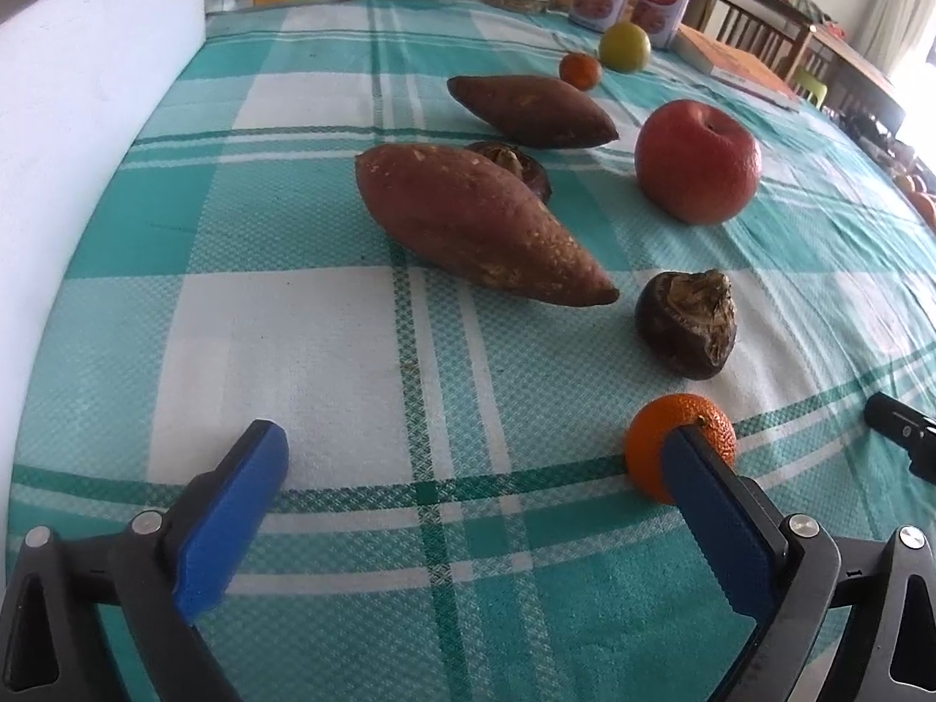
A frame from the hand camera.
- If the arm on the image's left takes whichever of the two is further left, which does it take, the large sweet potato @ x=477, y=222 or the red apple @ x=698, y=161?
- The large sweet potato.
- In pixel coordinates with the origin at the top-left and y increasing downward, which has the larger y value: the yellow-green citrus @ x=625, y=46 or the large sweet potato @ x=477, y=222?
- The large sweet potato.
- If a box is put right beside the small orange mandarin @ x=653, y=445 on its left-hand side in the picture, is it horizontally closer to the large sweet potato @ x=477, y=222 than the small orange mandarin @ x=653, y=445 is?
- Yes.
